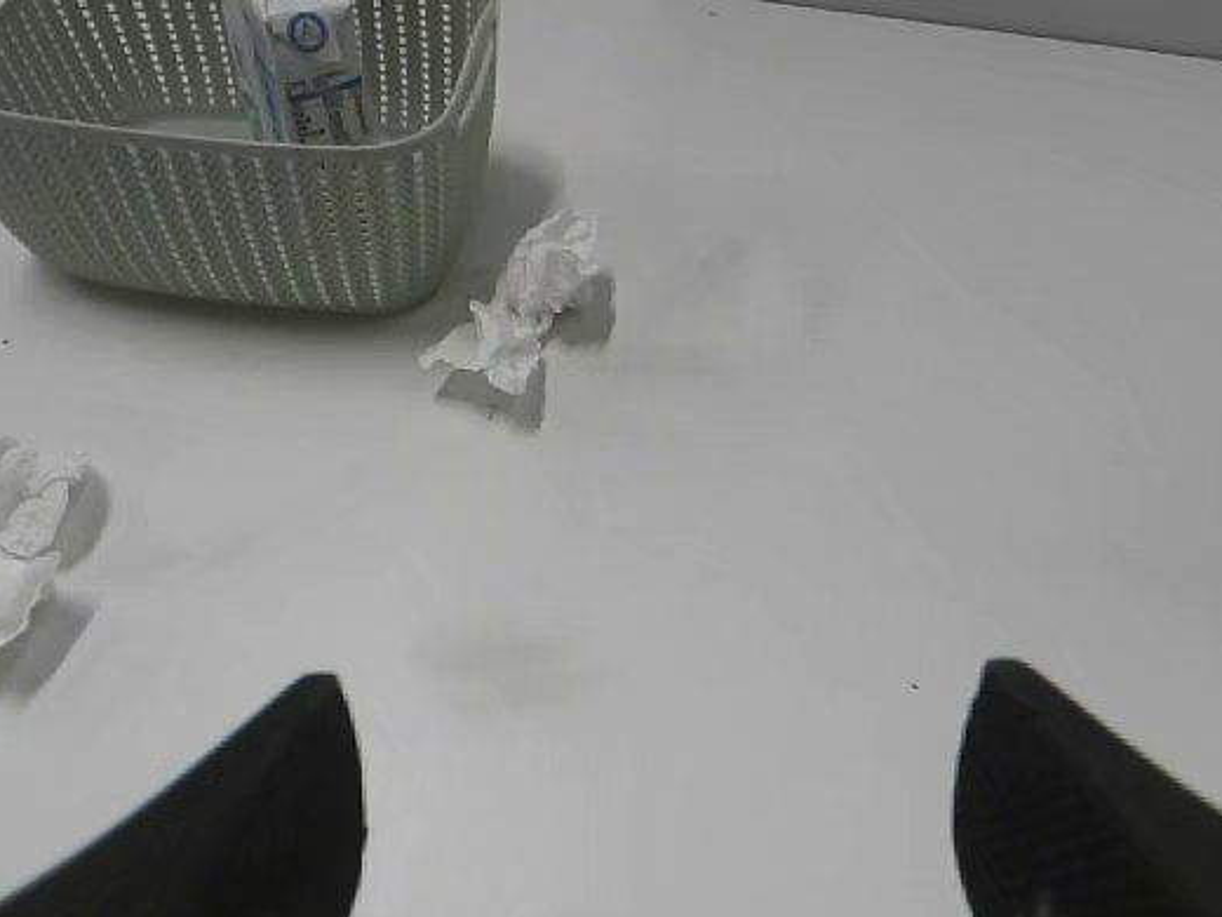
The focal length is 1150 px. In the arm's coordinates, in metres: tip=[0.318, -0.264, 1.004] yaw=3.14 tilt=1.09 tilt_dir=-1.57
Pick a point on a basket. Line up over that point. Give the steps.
Basket: pixel (205, 212)
Going straight down, the gripper lands: below the picture
Offset right in the picture: about -0.159 m
Offset up in the picture: about 0.295 m
Picture right, in the arm's axes = (cos(yaw), sin(yaw)) = (cos(3.14), sin(3.14)) = (-1.000, 0.002)
Picture up, in the arm's axes = (-sin(yaw), cos(yaw)) = (-0.002, -1.000)
Move = offset right * picture right + offset up * picture up = -0.159 * (-1.000, 0.002) + 0.295 * (-0.002, -1.000) = (0.158, -0.295) m
Goal = tip + move = (0.318, -0.264) + (0.158, -0.295) = (0.476, -0.559) m
Length of the move = sqrt(0.158^2 + (-0.295)^2) = 0.335 m
Lined up before the move (within 0.02 m)? 0.335 >= 0.02, so no
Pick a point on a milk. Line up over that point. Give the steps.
Milk: pixel (301, 69)
Going straight down, the gripper lands: below the picture
Offset right in the picture: about -0.133 m
Offset up in the picture: about 0.360 m
Picture right, in the arm's axes = (cos(yaw), sin(yaw)) = (cos(3.14), sin(3.14)) = (-1.000, 0.002)
Picture up, in the arm's axes = (-sin(yaw), cos(yaw)) = (-0.002, -1.000)
Move = offset right * picture right + offset up * picture up = -0.133 * (-1.000, 0.002) + 0.360 * (-0.002, -1.000) = (0.132, -0.360) m
Goal = tip + move = (0.318, -0.264) + (0.132, -0.360) = (0.450, -0.624) m
Length of the move = sqrt(0.132^2 + (-0.360)^2) = 0.383 m
Lined up before the move (within 0.02 m)? 0.383 >= 0.02, so no
